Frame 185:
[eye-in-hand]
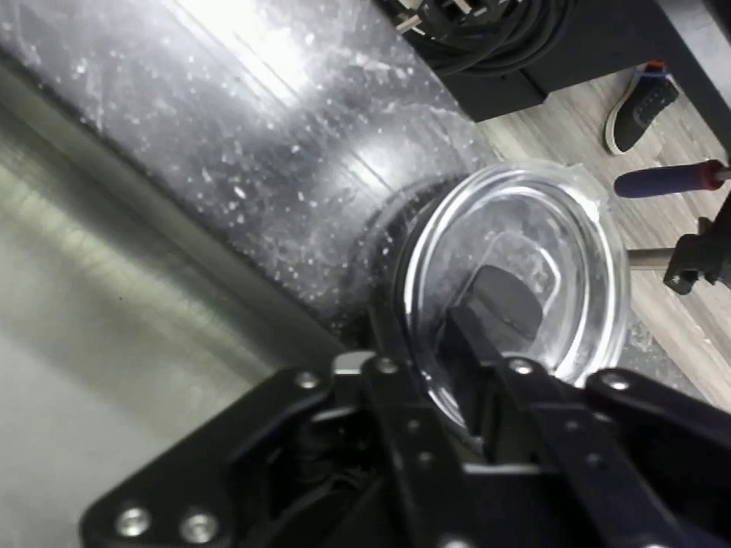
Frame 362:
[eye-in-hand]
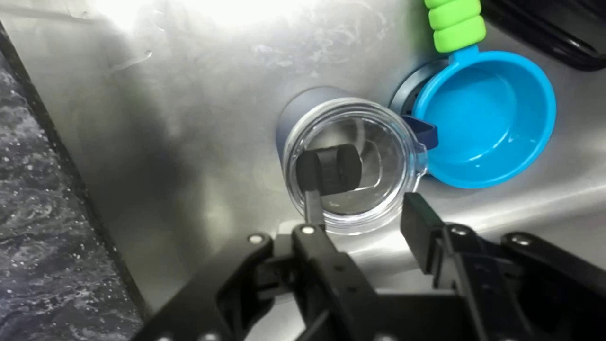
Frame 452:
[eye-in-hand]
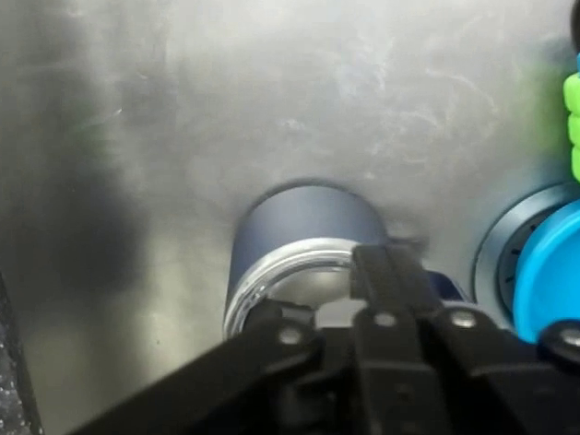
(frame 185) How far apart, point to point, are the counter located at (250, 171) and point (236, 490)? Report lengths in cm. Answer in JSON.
{"estimate_cm": 8.6}
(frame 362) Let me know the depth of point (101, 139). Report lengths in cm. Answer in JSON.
{"estimate_cm": 31.6}
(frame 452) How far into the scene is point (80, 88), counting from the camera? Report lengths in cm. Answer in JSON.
{"estimate_cm": 35.9}
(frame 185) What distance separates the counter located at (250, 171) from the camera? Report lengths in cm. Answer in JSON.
{"estimate_cm": 14.8}
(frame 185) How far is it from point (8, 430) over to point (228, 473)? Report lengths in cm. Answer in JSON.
{"estimate_cm": 21.8}
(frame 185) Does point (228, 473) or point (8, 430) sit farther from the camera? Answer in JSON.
{"estimate": "point (8, 430)"}
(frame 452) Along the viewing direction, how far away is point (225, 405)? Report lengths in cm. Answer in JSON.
{"estimate_cm": 10.1}
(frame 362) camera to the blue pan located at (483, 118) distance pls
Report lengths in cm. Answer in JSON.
{"estimate_cm": 33.6}
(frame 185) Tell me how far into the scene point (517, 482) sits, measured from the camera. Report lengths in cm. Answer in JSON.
{"estimate_cm": 9.5}
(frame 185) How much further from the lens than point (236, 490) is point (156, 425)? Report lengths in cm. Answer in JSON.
{"estimate_cm": 18.1}
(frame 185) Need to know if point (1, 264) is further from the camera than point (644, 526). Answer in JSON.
{"estimate": true}
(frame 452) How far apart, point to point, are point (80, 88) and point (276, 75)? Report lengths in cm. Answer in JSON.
{"estimate_cm": 10.5}
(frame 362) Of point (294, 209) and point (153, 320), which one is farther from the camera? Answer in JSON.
{"estimate": "point (294, 209)"}
